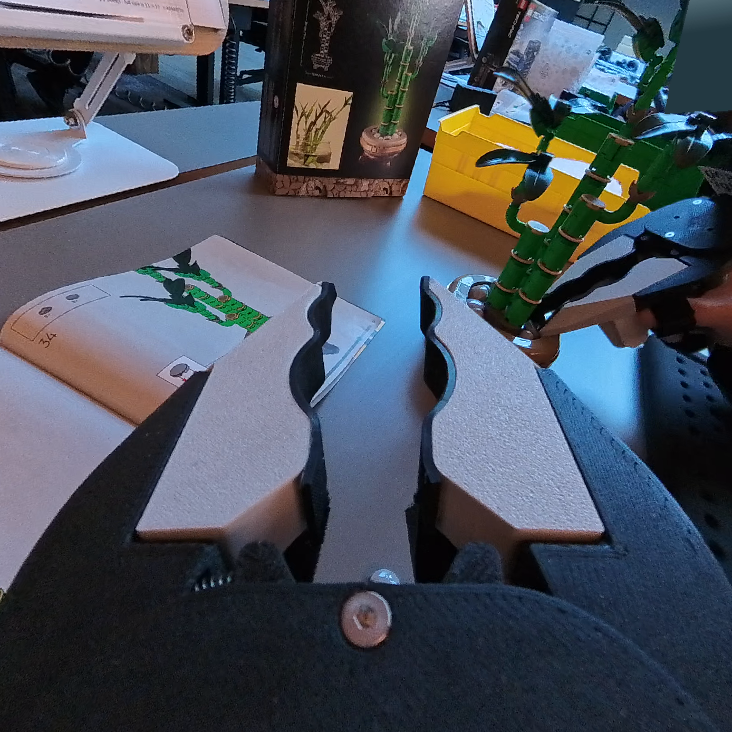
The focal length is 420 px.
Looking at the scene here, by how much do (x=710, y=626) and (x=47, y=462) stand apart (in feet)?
0.829

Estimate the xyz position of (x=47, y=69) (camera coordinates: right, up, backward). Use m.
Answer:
(-1.427, 1.346, -1.822)

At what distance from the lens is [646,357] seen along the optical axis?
1.367 ft

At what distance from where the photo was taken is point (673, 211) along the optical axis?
0.306 m

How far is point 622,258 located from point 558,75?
141.7 cm

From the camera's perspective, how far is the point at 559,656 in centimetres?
5.0

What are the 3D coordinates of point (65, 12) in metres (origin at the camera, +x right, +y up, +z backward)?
(-0.208, 0.247, -0.277)

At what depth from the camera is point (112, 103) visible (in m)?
2.140

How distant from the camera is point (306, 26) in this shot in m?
0.362

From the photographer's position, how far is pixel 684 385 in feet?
1.255

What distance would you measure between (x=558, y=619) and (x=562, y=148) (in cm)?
75.1

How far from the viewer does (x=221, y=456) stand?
0.078 m

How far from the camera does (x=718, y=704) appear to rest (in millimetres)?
49

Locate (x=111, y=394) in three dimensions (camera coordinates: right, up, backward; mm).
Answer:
(-140, -13, -243)

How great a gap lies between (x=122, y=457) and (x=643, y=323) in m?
0.337

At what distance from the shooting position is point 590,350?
415 millimetres

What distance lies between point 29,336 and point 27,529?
11.3cm

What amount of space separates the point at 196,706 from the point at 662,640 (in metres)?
0.054
